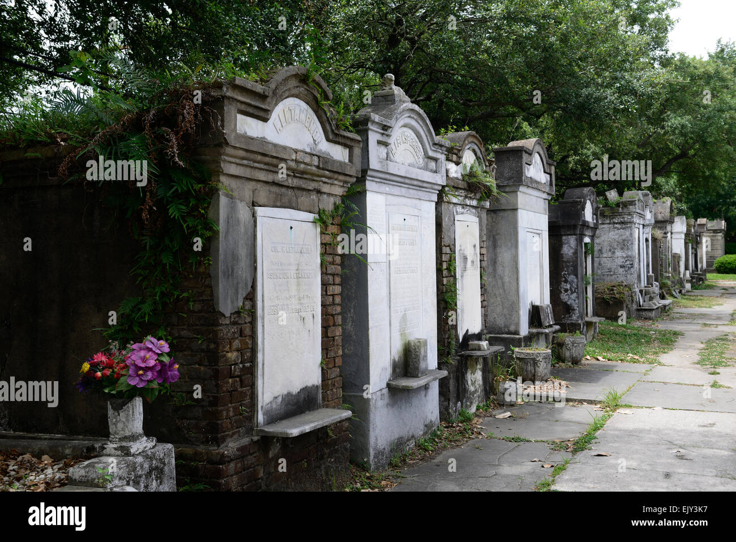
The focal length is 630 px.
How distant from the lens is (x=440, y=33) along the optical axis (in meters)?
13.0

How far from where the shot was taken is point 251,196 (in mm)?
4340

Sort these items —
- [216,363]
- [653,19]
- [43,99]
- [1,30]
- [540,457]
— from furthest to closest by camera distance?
[653,19]
[1,30]
[540,457]
[43,99]
[216,363]

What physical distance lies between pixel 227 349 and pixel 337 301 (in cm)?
151

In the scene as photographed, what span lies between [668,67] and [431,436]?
68.1ft

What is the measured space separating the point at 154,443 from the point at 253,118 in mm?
2182

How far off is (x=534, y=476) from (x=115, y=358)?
12.3 feet

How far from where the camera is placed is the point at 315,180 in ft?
16.6

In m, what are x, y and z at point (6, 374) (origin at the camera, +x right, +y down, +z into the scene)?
(-2.71, 0.77, 4.69)

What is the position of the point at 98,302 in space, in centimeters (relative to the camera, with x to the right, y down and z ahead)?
(-188, 22, 436)

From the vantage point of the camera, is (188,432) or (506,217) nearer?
(188,432)

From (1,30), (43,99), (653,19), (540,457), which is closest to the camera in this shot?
(43,99)

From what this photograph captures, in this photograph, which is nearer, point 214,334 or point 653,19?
point 214,334

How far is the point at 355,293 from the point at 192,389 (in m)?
2.07

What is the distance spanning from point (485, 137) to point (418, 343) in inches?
471

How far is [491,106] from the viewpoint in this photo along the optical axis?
1486 cm

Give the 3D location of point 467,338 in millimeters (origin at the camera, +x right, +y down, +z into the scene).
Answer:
(1298, 875, 8125)

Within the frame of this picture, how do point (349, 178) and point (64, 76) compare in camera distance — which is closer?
point (349, 178)

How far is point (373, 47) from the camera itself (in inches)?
518

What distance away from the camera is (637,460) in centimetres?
579

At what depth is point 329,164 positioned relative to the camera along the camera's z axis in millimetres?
5102

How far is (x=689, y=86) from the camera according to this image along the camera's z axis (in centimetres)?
2283

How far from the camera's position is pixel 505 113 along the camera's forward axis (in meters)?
15.9
